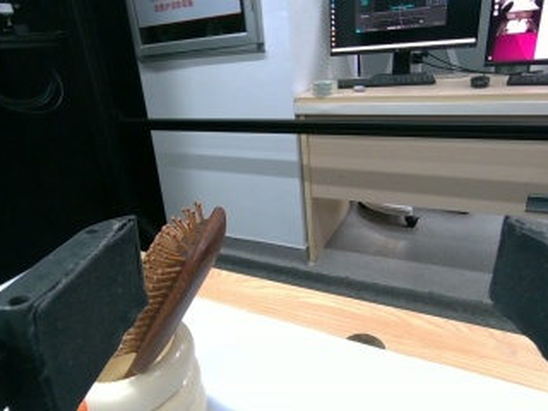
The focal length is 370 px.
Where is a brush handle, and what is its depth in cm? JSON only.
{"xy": [202, 259], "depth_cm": 22.9}
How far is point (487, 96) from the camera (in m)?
1.136
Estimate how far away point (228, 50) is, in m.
1.422
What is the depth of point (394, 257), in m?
1.694
